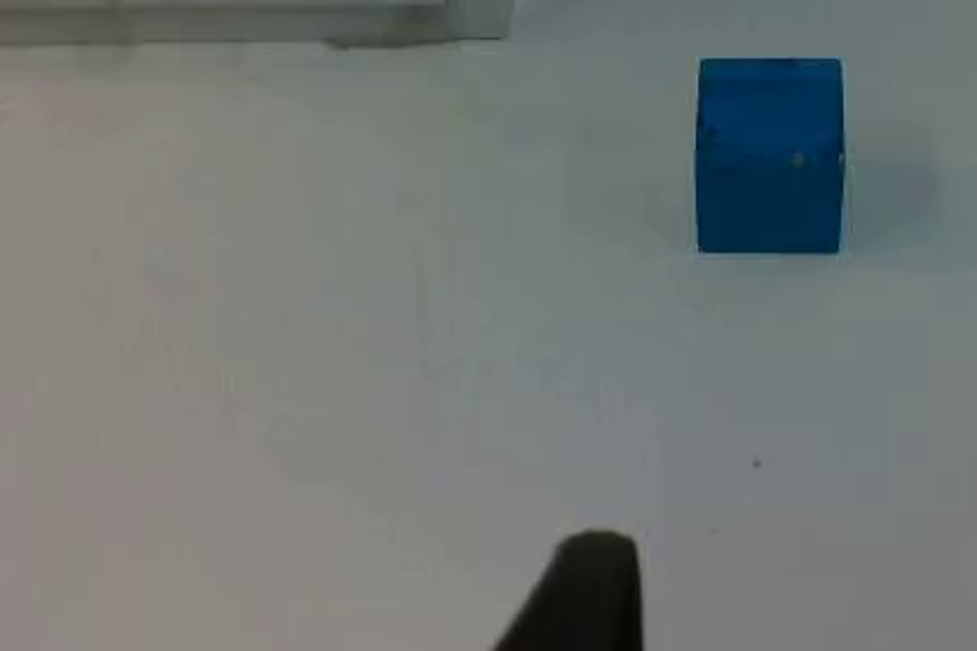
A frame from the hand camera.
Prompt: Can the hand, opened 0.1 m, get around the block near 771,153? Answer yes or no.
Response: yes

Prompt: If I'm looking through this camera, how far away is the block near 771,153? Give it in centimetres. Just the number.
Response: 47.2

